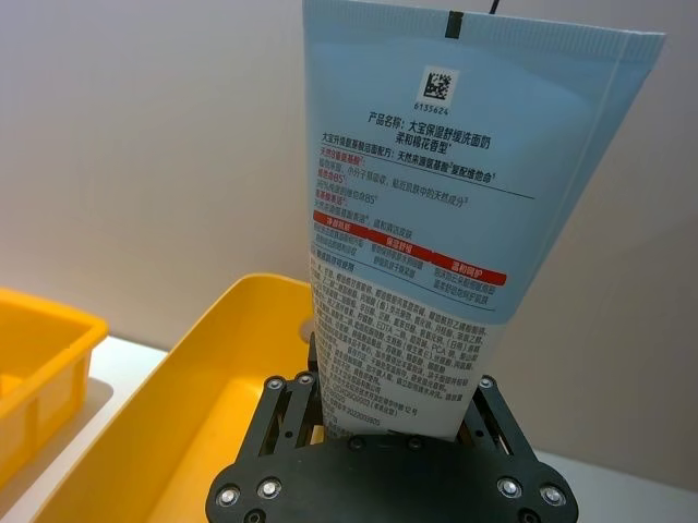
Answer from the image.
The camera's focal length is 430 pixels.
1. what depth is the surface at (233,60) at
0.342 m
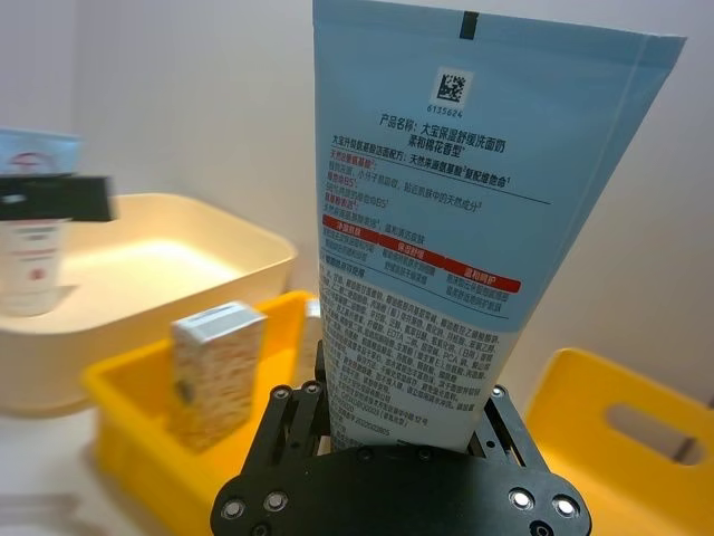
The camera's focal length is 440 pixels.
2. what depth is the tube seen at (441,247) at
0.098 m
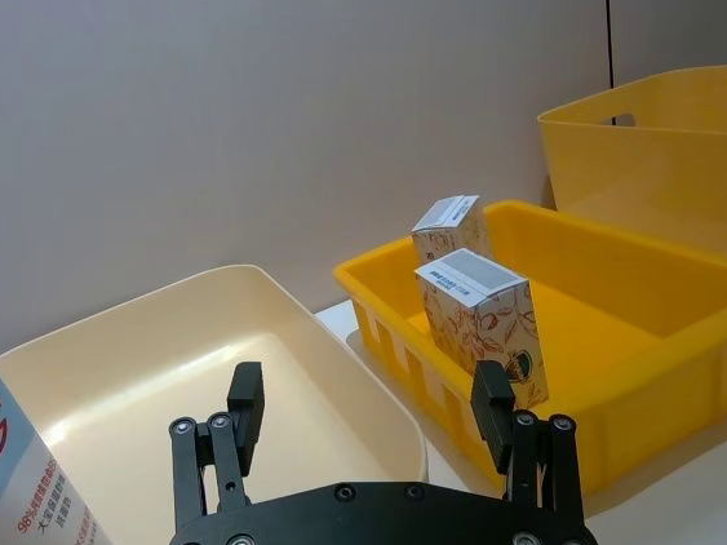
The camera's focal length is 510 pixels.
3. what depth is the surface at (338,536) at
0.116 m
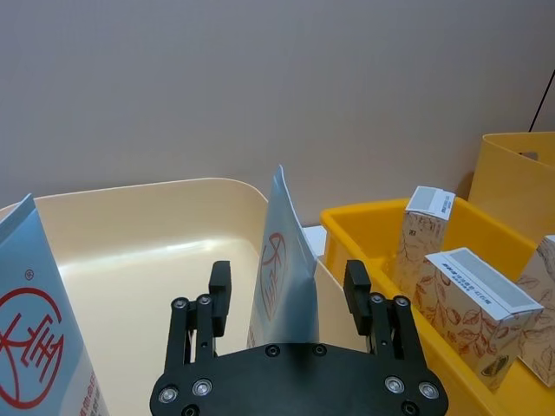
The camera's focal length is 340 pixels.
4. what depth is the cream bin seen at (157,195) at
0.353 m
